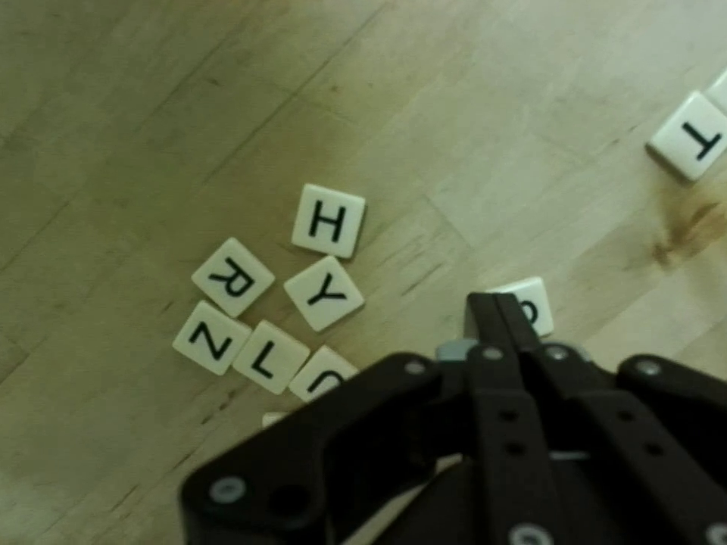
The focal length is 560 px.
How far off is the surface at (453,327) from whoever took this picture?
0.177 metres
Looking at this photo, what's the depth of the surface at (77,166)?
0.169 metres
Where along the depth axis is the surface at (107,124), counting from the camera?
0.166 metres
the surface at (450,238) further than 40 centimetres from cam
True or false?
false
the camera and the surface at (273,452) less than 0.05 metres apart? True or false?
false
